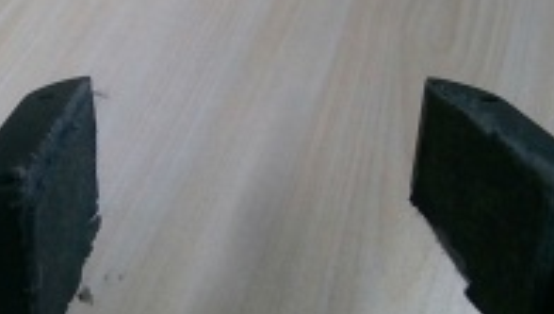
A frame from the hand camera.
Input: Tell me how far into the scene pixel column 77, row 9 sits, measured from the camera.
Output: About 223 mm
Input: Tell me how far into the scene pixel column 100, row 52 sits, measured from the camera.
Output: About 213 mm
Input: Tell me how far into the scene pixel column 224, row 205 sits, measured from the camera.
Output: About 188 mm
